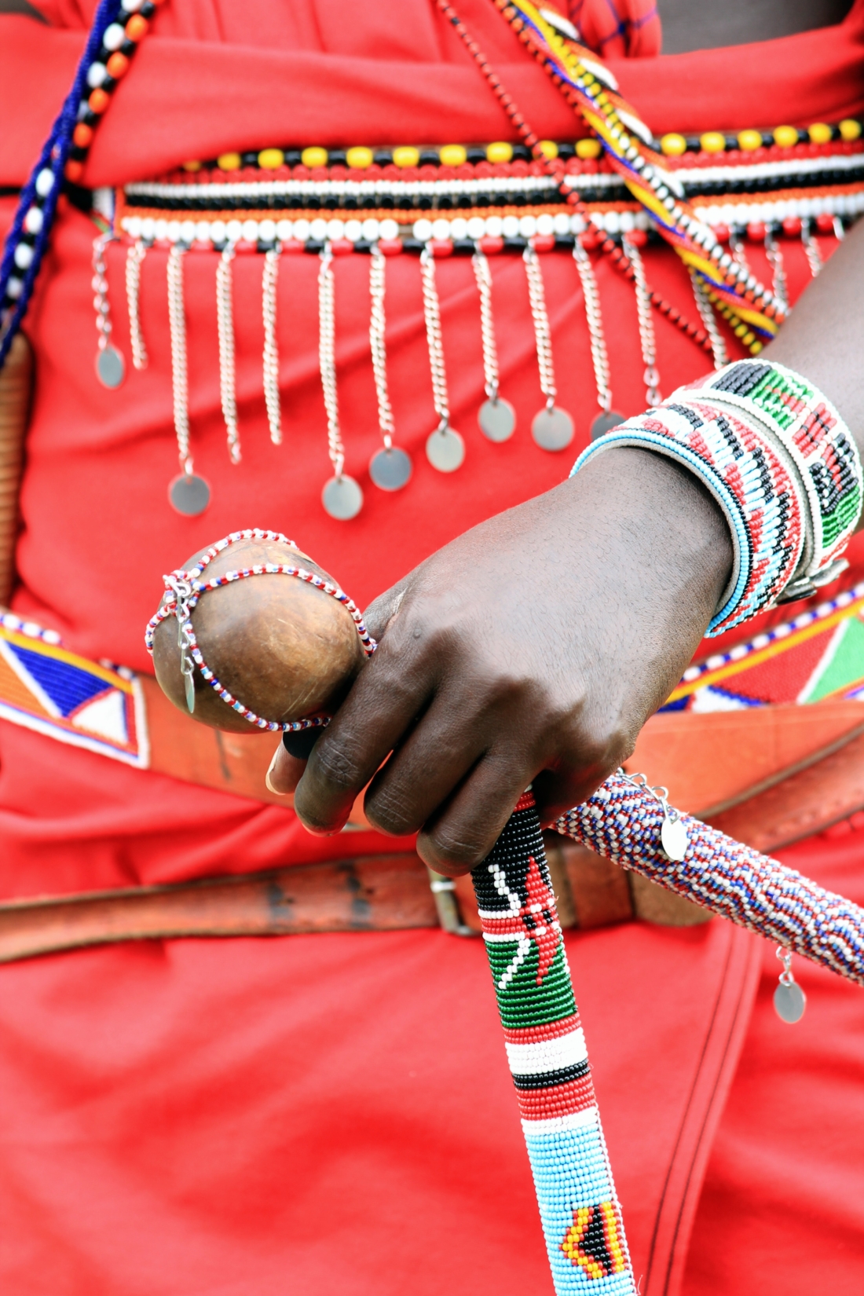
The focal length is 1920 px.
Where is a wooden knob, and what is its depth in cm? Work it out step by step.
Location: (261, 642)
Edge pixels: (153, 655), (355, 631)
Size in pixels = sqrt((355 - 153)^2 + (655 - 631)^2) = 203 px
Physical size: about 5.0 cm
Depth = focal length * physical size / size in pixels = 1920 * 5.0 / 203 = 47.3 cm
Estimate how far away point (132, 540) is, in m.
0.696
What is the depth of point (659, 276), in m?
0.671
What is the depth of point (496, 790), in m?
0.490
